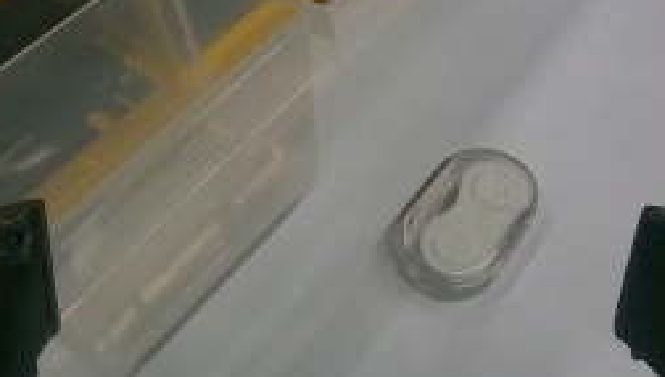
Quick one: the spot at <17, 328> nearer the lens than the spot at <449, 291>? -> yes
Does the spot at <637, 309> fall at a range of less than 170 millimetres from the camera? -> yes
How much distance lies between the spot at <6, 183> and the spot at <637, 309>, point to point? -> 187 millimetres
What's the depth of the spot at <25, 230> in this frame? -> 75 millimetres
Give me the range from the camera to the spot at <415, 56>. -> 302 millimetres
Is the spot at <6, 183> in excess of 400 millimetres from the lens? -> no
